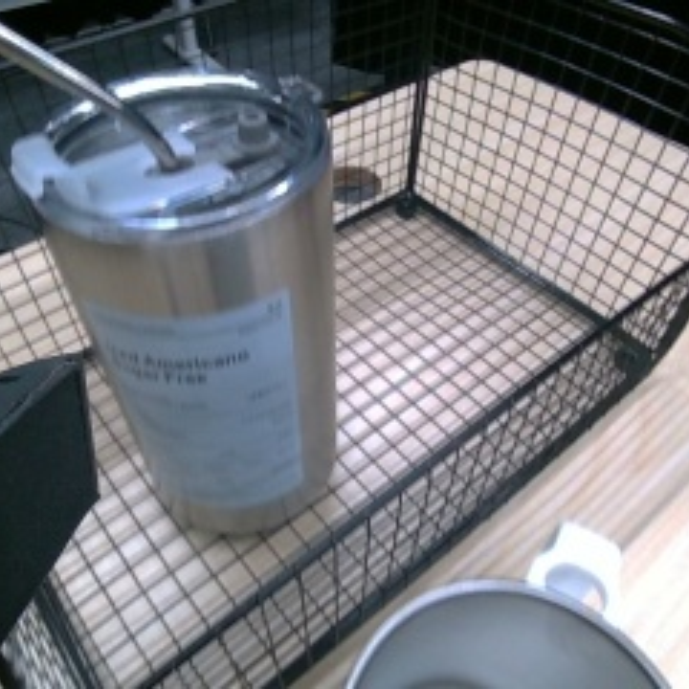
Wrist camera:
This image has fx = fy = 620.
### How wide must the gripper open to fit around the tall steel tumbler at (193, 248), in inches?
Somewhere near 3.1 inches.

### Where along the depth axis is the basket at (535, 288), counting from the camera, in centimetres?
Looks like 38.7 centimetres.

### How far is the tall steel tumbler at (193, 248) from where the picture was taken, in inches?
Approximately 6.0 inches.

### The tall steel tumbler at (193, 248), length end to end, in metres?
close to 0.174 metres

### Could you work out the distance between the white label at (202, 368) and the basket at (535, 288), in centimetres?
About 26.5 centimetres apart.

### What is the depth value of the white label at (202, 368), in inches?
Roughly 7.2 inches from the viewpoint.

